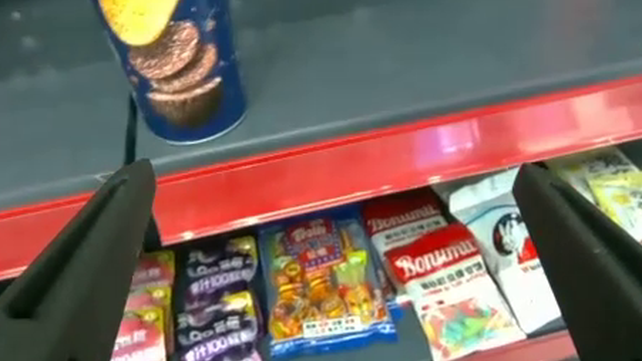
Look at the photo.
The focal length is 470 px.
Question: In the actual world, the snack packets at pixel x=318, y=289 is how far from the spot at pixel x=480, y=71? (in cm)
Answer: 40.8 centimeters

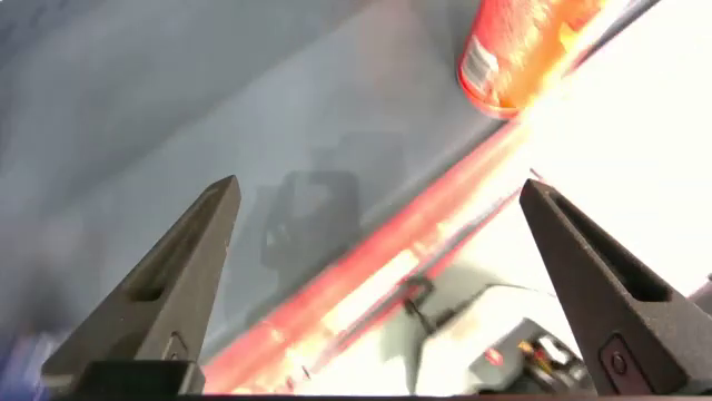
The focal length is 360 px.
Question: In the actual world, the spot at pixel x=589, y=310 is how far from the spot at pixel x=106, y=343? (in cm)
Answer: 11.0 centimeters

